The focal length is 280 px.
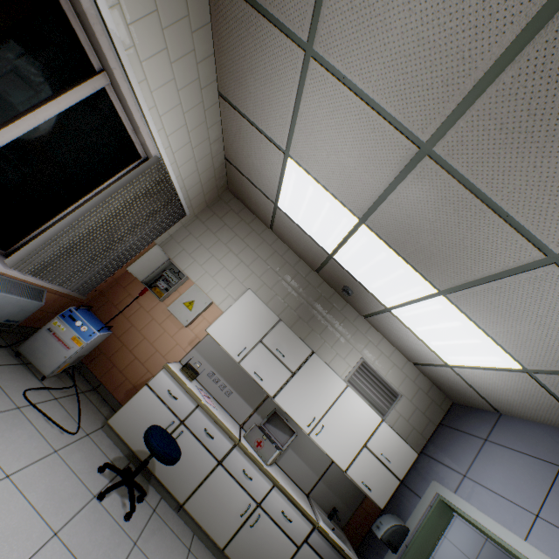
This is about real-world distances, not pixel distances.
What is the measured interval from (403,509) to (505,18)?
4566 mm

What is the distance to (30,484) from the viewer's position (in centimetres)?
196

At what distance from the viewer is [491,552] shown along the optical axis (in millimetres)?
5273

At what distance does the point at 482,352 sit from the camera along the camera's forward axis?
279 centimetres

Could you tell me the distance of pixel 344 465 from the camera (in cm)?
339

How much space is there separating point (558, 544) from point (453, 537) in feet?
17.8

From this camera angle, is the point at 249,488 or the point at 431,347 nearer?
the point at 249,488

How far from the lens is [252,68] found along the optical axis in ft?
7.55

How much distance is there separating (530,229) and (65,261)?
12.6 ft

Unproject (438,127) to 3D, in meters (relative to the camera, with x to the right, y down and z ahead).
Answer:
(0.92, -0.88, 1.61)

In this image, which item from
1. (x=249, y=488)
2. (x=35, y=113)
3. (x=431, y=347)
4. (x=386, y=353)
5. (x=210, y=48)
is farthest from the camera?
(x=386, y=353)

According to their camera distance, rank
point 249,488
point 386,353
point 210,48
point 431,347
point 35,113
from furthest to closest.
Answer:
1. point 386,353
2. point 431,347
3. point 249,488
4. point 210,48
5. point 35,113

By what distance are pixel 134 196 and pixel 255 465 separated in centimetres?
320

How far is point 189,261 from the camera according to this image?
4234mm

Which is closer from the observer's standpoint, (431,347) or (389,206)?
(389,206)

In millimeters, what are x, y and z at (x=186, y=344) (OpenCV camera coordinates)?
(-1308, 915, 3930)

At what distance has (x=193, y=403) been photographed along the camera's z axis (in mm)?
3225

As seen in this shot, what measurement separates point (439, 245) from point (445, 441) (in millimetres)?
3003

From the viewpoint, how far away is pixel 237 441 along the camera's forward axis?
3.12m

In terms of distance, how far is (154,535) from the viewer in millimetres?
2490

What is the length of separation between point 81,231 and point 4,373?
148 cm

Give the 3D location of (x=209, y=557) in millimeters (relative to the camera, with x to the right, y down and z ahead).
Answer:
(-714, 2827, 2840)

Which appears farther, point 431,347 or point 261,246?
point 261,246
